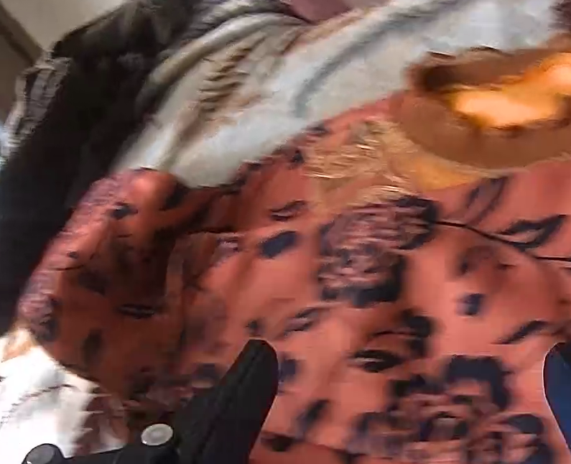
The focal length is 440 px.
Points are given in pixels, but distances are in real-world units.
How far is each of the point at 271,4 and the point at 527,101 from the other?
0.43m

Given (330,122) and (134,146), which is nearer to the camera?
(330,122)

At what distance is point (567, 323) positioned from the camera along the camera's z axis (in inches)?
5.13

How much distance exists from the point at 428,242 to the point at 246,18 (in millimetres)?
464

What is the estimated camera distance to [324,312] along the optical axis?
0.669ft

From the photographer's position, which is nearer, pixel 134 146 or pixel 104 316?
pixel 104 316

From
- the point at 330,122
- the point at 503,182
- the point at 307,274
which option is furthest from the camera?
the point at 330,122

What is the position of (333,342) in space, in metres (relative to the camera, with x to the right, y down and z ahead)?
(0.020, 0.048, 0.189)

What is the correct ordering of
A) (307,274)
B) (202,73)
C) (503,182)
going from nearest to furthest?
(503,182), (307,274), (202,73)

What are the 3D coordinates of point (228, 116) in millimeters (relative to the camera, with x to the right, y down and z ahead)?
(-60, -113, 430)

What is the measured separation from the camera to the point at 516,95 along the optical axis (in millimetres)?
215

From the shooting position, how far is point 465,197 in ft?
0.63

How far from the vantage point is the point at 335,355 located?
0.607ft

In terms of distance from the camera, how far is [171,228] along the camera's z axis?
30.8 cm

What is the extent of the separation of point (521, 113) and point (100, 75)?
58.7 cm

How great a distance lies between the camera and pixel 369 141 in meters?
0.27

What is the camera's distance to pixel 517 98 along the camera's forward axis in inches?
8.42

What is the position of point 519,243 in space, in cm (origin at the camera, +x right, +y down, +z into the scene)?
(9.4, 0.5, 16.1)

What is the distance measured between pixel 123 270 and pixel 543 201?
0.864ft

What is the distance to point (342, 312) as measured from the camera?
0.20 meters

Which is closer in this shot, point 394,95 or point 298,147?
point 394,95

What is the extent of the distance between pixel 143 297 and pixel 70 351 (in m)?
0.07

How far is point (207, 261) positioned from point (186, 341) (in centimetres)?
5.4
